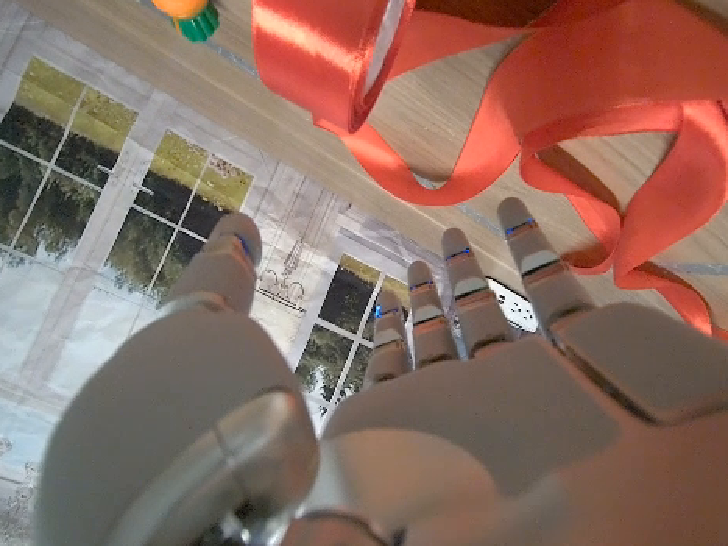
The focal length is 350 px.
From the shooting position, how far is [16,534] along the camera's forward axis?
0.51 metres

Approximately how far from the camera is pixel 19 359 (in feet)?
1.69

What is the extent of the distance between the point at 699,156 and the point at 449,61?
137 mm

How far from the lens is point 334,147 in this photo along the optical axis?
0.43 m

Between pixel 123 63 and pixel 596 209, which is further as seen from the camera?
pixel 123 63

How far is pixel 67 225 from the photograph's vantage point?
20.79 inches

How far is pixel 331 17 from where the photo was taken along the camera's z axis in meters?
0.12

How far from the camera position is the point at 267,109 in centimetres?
41.7

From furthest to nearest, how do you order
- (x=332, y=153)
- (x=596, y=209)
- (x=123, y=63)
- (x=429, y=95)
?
(x=123, y=63) → (x=332, y=153) → (x=596, y=209) → (x=429, y=95)

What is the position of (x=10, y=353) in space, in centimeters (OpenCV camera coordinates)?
(-52.9, 11.1, 51.2)

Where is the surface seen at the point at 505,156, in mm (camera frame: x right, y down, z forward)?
(108, -81, 267)

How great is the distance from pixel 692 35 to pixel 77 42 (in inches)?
28.31

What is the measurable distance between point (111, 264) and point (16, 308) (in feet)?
0.46

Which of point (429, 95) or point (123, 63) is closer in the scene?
point (429, 95)

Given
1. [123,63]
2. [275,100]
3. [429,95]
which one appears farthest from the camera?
[123,63]

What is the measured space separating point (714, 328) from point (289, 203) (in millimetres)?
581

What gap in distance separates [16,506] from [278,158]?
63.9 centimetres

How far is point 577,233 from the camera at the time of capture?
329mm

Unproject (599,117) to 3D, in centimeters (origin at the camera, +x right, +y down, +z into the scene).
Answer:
(10.6, -6.4, 15.9)

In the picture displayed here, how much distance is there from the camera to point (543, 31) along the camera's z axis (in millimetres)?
159

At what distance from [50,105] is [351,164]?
1.535 feet

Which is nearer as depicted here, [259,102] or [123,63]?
[259,102]

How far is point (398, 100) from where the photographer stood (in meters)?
0.27
